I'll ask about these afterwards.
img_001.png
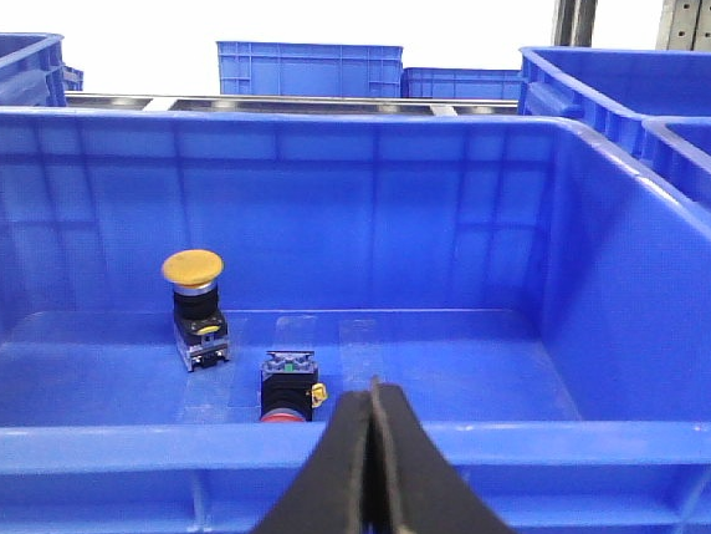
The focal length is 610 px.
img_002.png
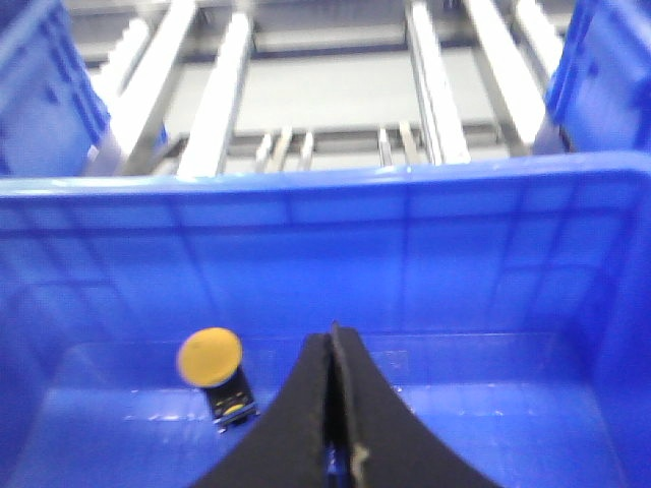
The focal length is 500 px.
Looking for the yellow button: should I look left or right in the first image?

left

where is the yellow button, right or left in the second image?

left

